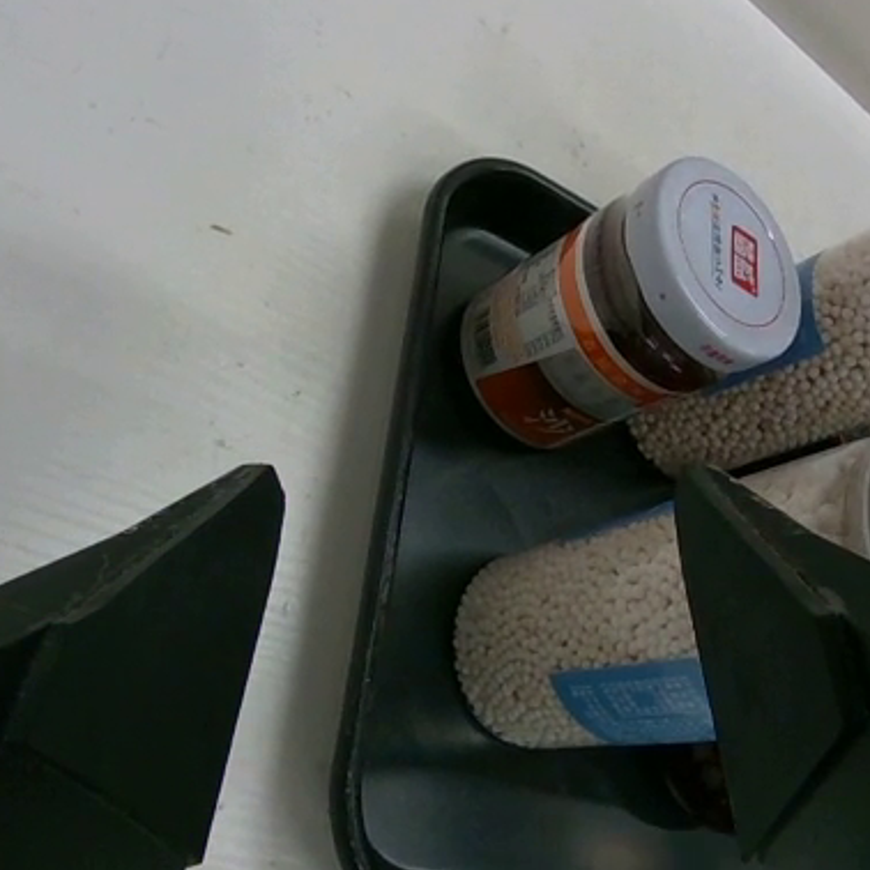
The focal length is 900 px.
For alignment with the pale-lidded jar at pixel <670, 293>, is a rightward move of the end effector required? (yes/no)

yes

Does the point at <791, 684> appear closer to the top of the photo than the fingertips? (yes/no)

no

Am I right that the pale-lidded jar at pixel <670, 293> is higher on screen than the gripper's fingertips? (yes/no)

yes

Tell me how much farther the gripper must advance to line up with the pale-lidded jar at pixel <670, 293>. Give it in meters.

around 0.083 meters

